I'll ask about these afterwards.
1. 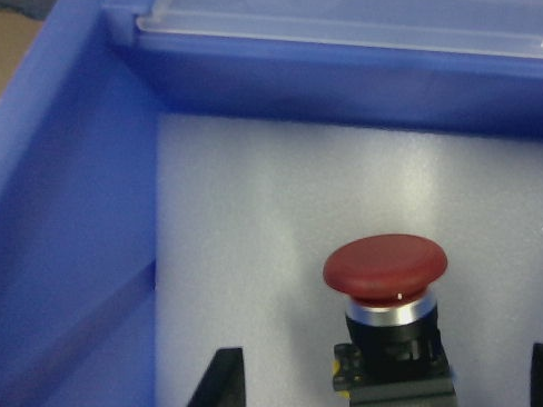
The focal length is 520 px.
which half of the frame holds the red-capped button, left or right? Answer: right
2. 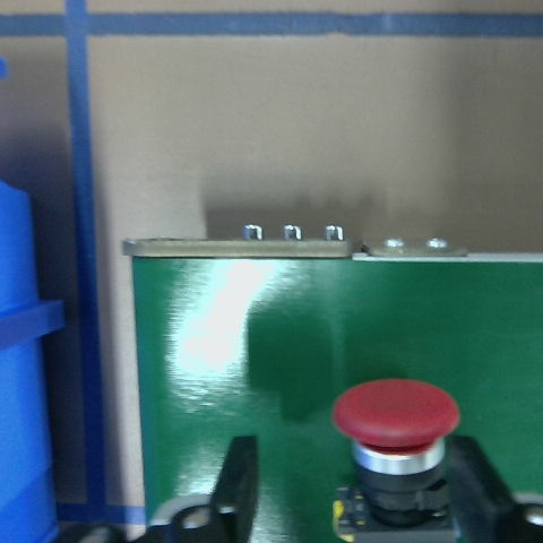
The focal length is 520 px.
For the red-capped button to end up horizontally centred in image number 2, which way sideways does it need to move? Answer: left
